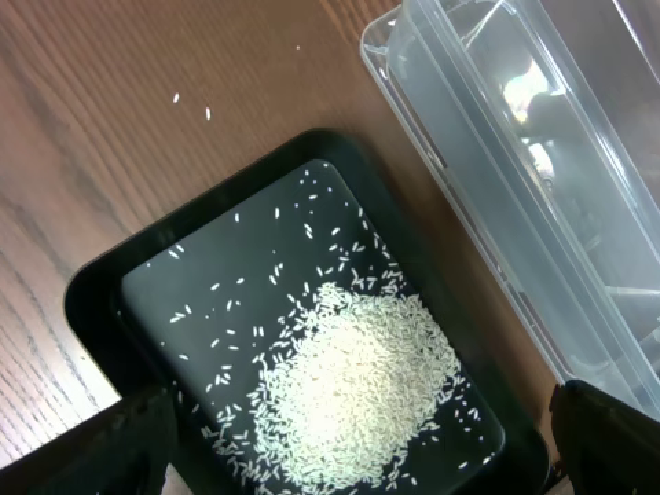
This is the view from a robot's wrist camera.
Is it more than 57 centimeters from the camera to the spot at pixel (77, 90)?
No.
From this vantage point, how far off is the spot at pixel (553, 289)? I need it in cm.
Depth: 26.9 centimeters.
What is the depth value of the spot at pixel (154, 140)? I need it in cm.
The spot at pixel (154, 140) sits about 28.9 centimeters away.
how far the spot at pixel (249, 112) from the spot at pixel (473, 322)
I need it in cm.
roughly 21.0 centimeters
